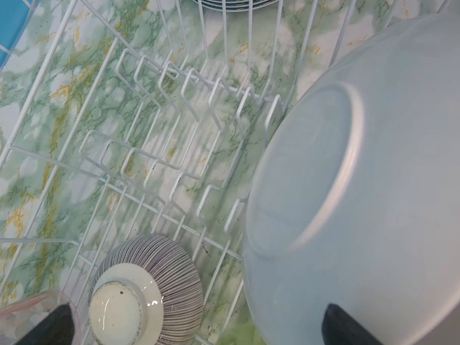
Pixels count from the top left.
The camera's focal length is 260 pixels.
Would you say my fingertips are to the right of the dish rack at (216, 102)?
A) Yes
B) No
B)
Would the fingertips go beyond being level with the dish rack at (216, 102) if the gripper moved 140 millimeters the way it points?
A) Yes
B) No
B)
